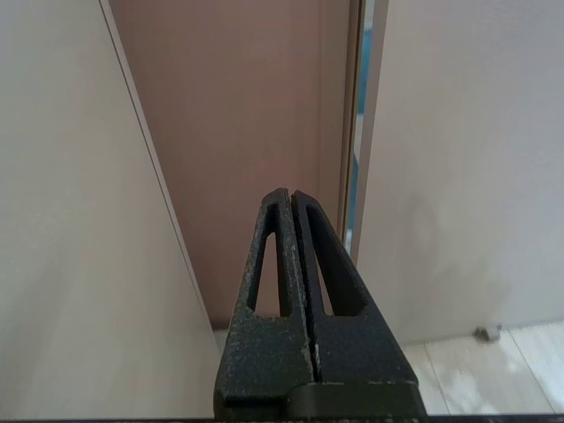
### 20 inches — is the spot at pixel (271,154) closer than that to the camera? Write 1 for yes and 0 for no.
0

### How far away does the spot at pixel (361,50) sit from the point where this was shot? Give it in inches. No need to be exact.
~19 inches

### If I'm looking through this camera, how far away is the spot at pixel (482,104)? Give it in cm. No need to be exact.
~51 centimeters

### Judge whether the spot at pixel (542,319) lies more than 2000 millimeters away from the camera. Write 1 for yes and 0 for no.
0

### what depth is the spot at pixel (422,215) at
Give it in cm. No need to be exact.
~63 centimeters

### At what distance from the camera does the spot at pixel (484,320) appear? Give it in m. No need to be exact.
~0.88 meters

